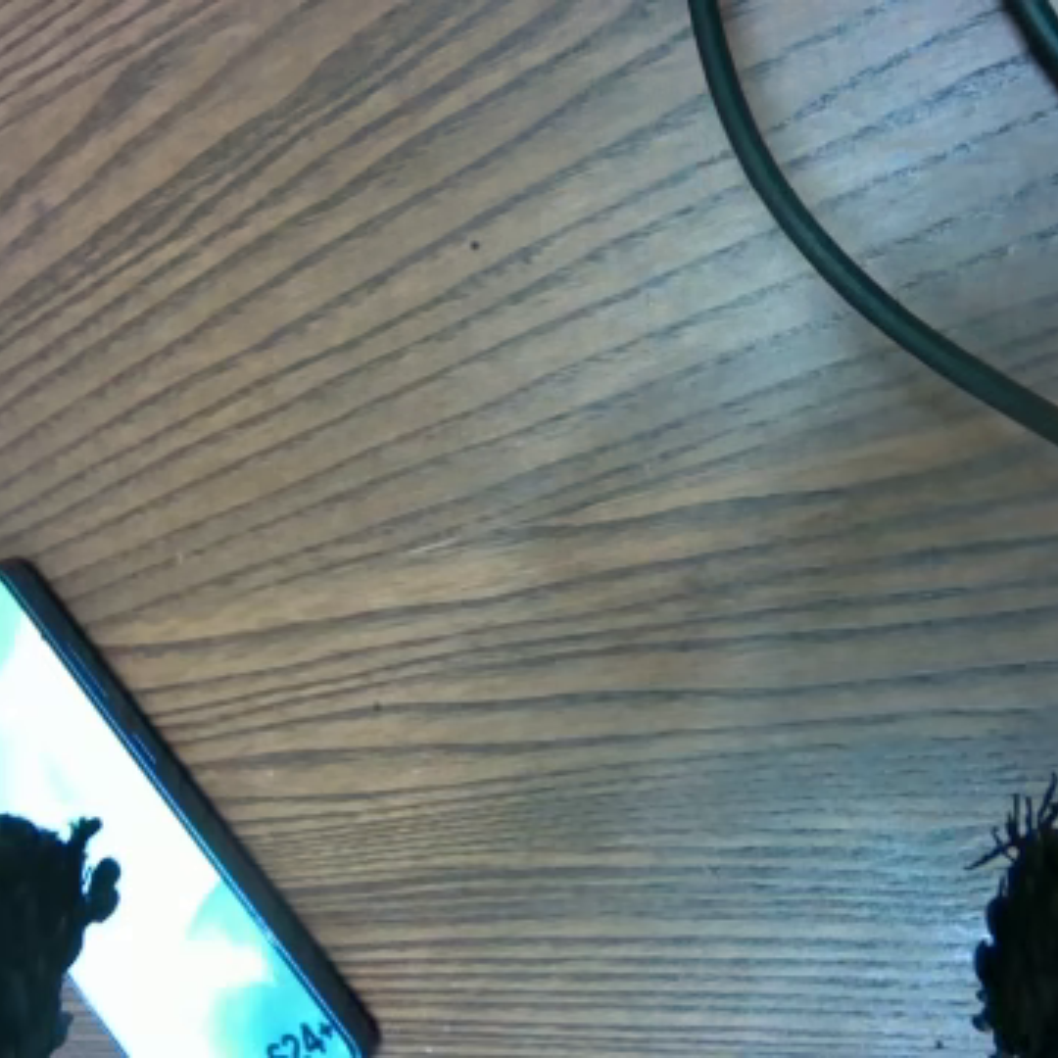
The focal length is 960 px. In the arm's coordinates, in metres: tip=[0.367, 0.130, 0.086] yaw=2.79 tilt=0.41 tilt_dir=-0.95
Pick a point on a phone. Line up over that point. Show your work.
Phone: at (119, 839)
Where the gripper would land: (717, 614)
Error right in the image ~ -0.147 m
Error up in the image ~ -0.074 m
Image right, in the arm's axes = (cos(yaw), sin(yaw)) = (cos(2.79), sin(2.79)) = (-0.939, 0.344)
Image up, in the arm's axes = (-sin(yaw), cos(yaw)) = (-0.344, -0.939)
Move = error right * image right + error up * image up = -0.147 * (-0.939, 0.344) + (-0.074) * (-0.344, -0.939) = (0.163, 0.019) m
Target = tip + move = (0.367, 0.130) + (0.163, 0.019) = (0.530, 0.149) m
Length of the move = sqrt(0.163**2 + 0.019**2) = 0.164 m
Lined up already (within 0.02 m)? 0.164 >= 0.02, so no
